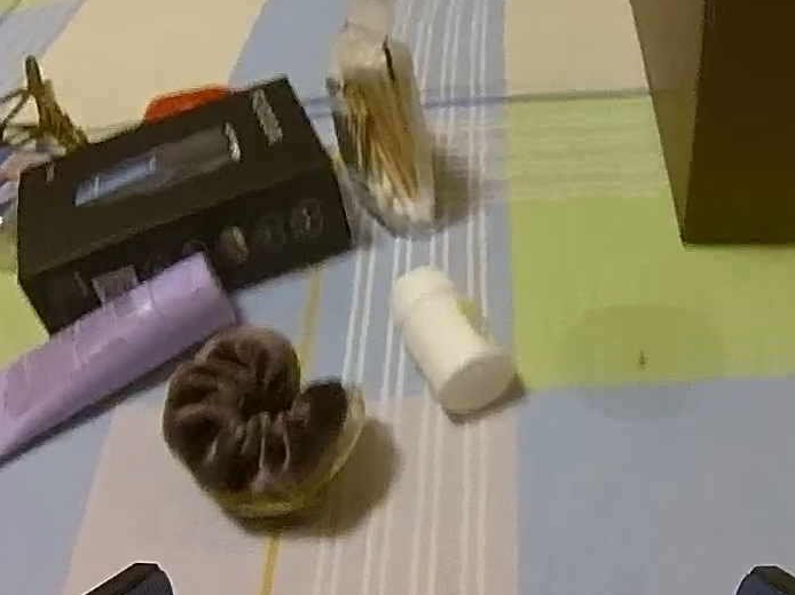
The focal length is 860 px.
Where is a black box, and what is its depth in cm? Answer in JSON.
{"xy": [183, 200], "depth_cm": 30.4}
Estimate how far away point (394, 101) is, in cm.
31.4
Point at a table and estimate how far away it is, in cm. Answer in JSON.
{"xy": [687, 492], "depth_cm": 25.9}
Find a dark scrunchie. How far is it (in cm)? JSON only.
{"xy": [258, 429], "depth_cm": 24.5}
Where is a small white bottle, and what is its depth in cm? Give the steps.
Pixel: (453, 340)
Opposite edges: (412, 271), (489, 409)
Apparent size = sqrt((489 - 412)^2 + (409 - 271)^2) = 158 px
Physical size: about 5.4 cm
Depth = focal length * physical size / apparent size = 860 * 5.4 / 158 = 29.4 cm
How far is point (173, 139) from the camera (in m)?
0.334
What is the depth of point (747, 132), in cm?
27.8
